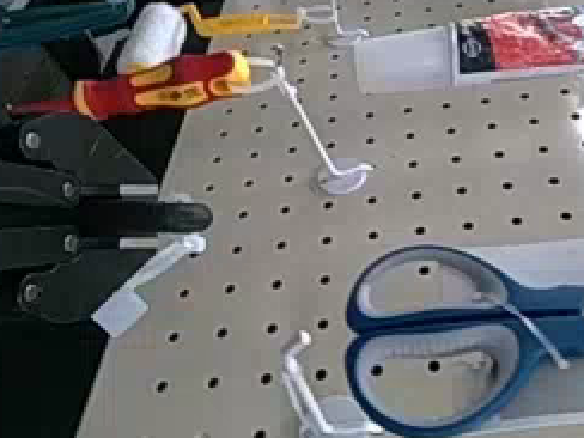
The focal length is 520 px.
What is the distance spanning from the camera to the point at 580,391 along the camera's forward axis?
15.1cm

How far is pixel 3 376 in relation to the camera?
0.334 meters

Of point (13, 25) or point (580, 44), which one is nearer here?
point (580, 44)

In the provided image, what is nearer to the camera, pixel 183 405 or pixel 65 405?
pixel 183 405

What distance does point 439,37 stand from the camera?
0.268 m

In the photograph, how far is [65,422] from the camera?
30.0 cm

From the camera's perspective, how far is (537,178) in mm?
312

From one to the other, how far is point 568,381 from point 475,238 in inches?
5.87

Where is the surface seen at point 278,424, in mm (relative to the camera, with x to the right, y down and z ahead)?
(-6, 101, 259)

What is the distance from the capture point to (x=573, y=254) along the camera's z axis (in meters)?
0.186

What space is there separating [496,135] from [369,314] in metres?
0.219

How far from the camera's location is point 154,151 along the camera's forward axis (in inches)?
17.97

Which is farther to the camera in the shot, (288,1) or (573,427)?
(288,1)

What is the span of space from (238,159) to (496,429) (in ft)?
0.937

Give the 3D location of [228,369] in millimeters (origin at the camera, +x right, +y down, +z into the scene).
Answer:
(-33, 81, 286)

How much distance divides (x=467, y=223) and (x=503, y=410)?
6.49 inches

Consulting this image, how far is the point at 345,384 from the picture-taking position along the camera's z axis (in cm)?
26.2
